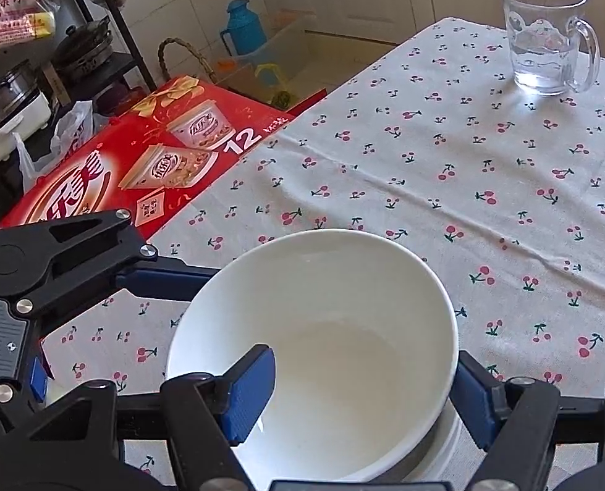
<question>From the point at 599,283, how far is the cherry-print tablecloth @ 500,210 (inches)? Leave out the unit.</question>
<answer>3.6</answer>
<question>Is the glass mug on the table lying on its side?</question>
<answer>No, the glass mug is standing upright.</answer>
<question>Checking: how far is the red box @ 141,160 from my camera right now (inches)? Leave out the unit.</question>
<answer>21.9</answer>
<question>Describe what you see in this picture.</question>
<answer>A black gripper with blue pads is at a white bowl on a table covered with a cherry-patterned cloth, with a clear glass mug at the far edge and a red package beside the table.</answer>
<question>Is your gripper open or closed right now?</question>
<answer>Open, with its fingers apart.</answer>
